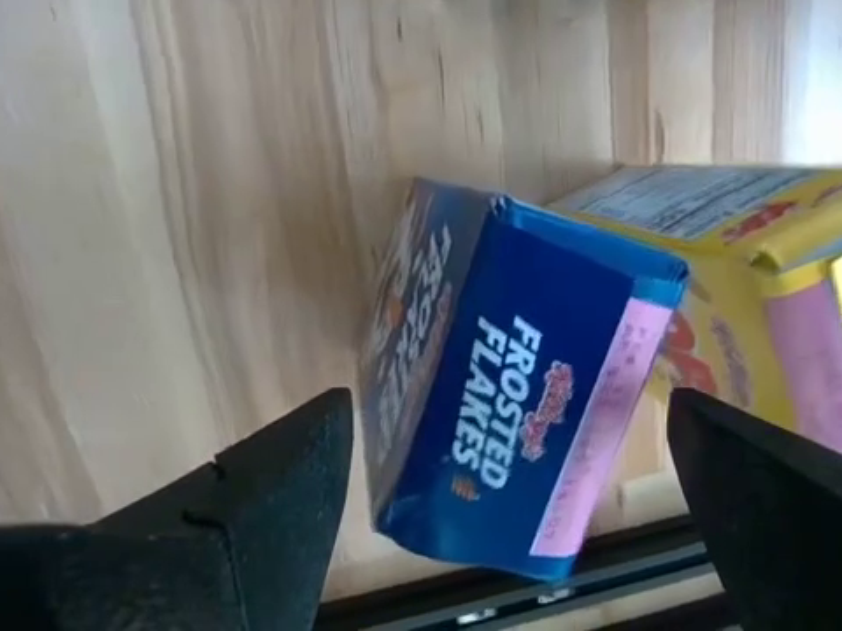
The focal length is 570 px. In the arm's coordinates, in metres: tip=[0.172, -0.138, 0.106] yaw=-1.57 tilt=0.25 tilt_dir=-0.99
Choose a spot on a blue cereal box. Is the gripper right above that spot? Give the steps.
Blue cereal box: at (500, 421)
Where the gripper would land: (521, 415)
Offset right in the image ~ -0.007 m
Offset up in the image ~ 0.003 m
Image right, in the arm's axes = (cos(yaw), sin(yaw)) = (cos(-1.57), sin(-1.57)) = (0.001, -1.000)
Image up, in the arm's axes = (-sin(yaw), cos(yaw)) = (1.000, 0.001)
Move = offset right * image right + offset up * image up = -0.007 * (0.001, -1.000) + 0.003 * (1.000, 0.001) = (0.003, 0.007) m
Goal = tip + move = (0.172, -0.138) + (0.003, 0.007) = (0.175, -0.131) m
Distance to move = sqrt(0.003**2 + 0.007**2) = 0.008 m
Lined up (within 0.02 m)? 0.008 < 0.02, so yes
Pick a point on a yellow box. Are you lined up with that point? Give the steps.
Yellow box: at (807, 316)
Where the gripper would land: (521, 415)
Offset right in the image ~ 0.056 m
Offset up in the image ~ 0.018 m
Image right, in the arm's axes = (cos(yaw), sin(yaw)) = (cos(-1.57), sin(-1.57)) = (0.001, -1.000)
Image up, in the arm's axes = (-sin(yaw), cos(yaw)) = (1.000, 0.001)
Move = offset right * image right + offset up * image up = 0.056 * (0.001, -1.000) + 0.018 * (1.000, 0.001) = (0.018, -0.056) m
Goal = tip + move = (0.172, -0.138) + (0.018, -0.056) = (0.190, -0.194) m
Distance to move = sqrt(0.018**2 + (-0.056)**2) = 0.059 m
Lined up (within 0.02 m)? 0.059 >= 0.02, so no
